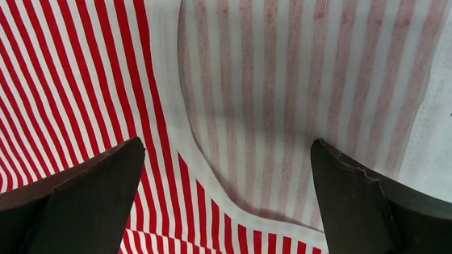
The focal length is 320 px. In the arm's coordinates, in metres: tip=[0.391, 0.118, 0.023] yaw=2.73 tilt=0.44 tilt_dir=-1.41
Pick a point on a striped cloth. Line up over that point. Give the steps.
Striped cloth: pixel (296, 1)
Spot straight below the gripper: (232, 135)
Gap right in the picture ≈ 0.025 m
Gap up in the picture ≈ 0.067 m
Picture right, in the arm's axes = (cos(yaw), sin(yaw)) = (cos(2.73), sin(2.73)) = (-0.916, 0.400)
Picture up, in the arm's axes = (-sin(yaw), cos(yaw)) = (-0.400, -0.916)
Move = gap right × picture right + gap up × picture up = 0.025 × (-0.916, 0.400) + 0.067 × (-0.400, -0.916) = (-0.050, -0.051) m
Target = tip + move = (0.391, 0.118) + (-0.050, -0.051) = (0.341, 0.067) m
Distance to move = √((-0.050)² + (-0.051)²) = 0.071 m
Lined up to begin with (within 0.02 m)? 0.071 ≥ 0.02, so no
